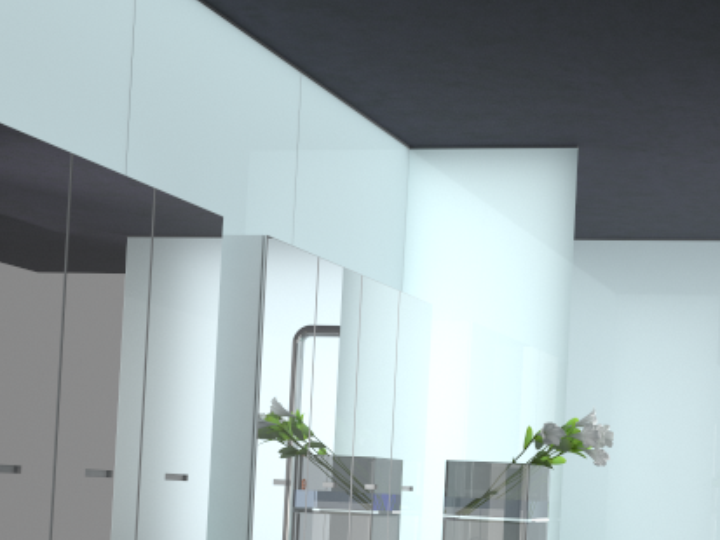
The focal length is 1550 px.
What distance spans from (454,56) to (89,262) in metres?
3.22

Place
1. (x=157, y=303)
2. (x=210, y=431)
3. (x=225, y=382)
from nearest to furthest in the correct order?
1. (x=157, y=303)
2. (x=210, y=431)
3. (x=225, y=382)

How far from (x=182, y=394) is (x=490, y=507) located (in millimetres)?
3360

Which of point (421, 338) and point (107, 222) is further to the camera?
point (421, 338)

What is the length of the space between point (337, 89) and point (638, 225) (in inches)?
190

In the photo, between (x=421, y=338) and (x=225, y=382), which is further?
(x=421, y=338)

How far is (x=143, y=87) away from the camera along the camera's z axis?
7885mm

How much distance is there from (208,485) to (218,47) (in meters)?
2.46

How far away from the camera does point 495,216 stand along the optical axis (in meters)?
11.2

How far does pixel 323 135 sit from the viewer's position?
1000 centimetres

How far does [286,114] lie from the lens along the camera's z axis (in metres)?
9.48

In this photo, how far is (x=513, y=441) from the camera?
35.8 ft

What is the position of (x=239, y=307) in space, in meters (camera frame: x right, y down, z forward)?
(-0.62, 0.20, 8.24)

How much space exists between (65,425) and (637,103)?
4.80 m

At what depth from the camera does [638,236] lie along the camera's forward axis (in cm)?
1457

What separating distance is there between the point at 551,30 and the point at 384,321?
7.61ft

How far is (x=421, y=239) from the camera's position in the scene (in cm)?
1139

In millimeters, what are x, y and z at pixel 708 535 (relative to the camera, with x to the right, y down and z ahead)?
(3239, 2464, 14039)

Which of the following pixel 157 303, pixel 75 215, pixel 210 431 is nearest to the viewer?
pixel 75 215

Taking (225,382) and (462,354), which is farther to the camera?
(462,354)

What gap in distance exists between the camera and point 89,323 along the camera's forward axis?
6603 mm

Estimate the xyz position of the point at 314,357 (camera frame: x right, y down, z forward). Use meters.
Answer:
(-0.25, 0.50, 8.82)

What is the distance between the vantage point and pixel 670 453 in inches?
562
